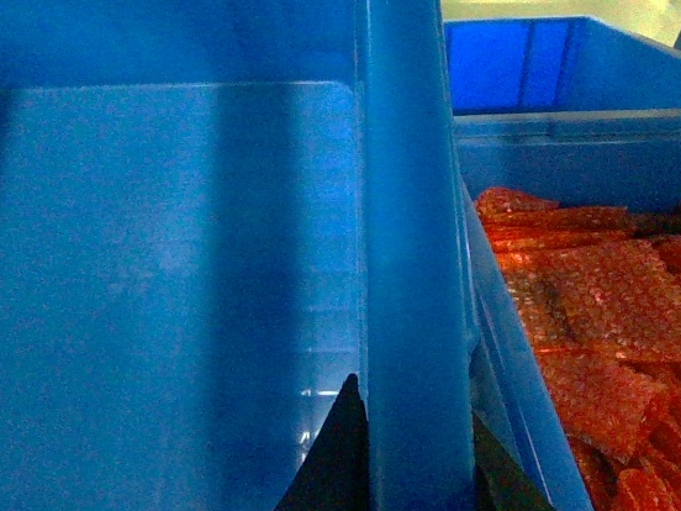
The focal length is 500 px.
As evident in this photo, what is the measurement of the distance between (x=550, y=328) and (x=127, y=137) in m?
0.30

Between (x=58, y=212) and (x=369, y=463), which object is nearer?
(x=369, y=463)

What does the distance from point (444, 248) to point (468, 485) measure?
36 mm

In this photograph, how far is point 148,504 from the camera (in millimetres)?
206

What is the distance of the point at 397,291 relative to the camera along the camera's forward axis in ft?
0.25

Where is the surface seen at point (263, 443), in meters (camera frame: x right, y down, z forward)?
(-0.034, 0.083, 0.215)

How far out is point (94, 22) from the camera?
266 mm

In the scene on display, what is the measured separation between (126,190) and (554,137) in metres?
0.35

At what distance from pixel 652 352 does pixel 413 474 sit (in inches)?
12.66

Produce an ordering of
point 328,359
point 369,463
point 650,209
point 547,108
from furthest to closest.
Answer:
point 547,108 > point 650,209 > point 328,359 > point 369,463

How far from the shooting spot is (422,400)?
72 millimetres

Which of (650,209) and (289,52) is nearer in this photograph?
(289,52)

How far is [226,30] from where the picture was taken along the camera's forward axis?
0.861ft

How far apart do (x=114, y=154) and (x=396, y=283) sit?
255 millimetres

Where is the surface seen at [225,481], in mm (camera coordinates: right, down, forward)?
(-49, 97, 208)

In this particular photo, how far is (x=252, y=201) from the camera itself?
268 millimetres

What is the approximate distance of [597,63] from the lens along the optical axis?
2.309 feet

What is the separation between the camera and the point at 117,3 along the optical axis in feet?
0.83

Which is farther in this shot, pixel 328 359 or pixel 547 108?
pixel 547 108

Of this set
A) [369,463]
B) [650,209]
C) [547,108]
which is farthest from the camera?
[547,108]

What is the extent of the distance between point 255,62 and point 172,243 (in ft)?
0.36

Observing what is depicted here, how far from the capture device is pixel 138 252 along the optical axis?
261 mm

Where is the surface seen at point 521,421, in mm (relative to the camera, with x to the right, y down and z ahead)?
(75, 69, 199)
